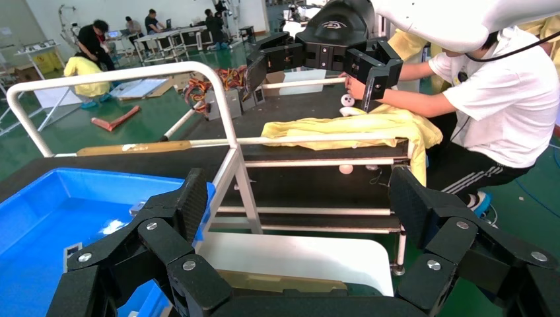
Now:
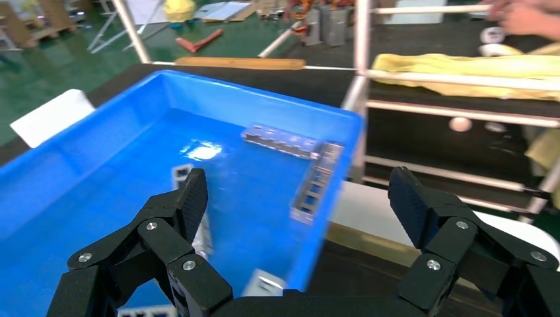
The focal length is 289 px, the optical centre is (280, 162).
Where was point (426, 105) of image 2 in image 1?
[304, 159]
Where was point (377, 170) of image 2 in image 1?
[284, 218]
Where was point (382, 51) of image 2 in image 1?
[268, 119]
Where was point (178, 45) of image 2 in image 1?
[93, 125]
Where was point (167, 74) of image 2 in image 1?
[61, 171]
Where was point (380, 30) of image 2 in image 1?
[270, 101]
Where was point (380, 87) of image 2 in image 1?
[268, 150]
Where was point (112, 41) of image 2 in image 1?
[12, 129]
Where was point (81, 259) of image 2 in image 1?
on the gripper
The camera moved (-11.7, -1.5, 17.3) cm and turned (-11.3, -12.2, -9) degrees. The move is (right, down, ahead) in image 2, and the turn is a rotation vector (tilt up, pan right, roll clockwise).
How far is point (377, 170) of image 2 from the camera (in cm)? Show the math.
Match in image 1: (284, 218)
Lens distortion: small
Without the rotation = (284, 218) rotated by (11.3, 12.2, 9) degrees = (341, 166)
Disparity in x = 341 - 377 = -36 px
Pixels from centre = 341 - 280 = 61 px
Depth = (focal length * move right - pixels from centre * move ahead) / disparity = (289 * (-11.7) - 61 * 17.3) / (-36) = (-3381.3 - 1055.3) / (-36) = -4436.6 / (-36) = 123.2 cm
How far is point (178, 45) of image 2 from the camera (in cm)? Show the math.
Match in image 1: (93, 125)
Lens distortion: small
Without the rotation = (93, 125) rotated by (11.3, 12.2, 9) degrees = (175, 49)
Disparity in y = 49 - 45 = 4 px, too small to triangulate
Depth: about 369.3 cm
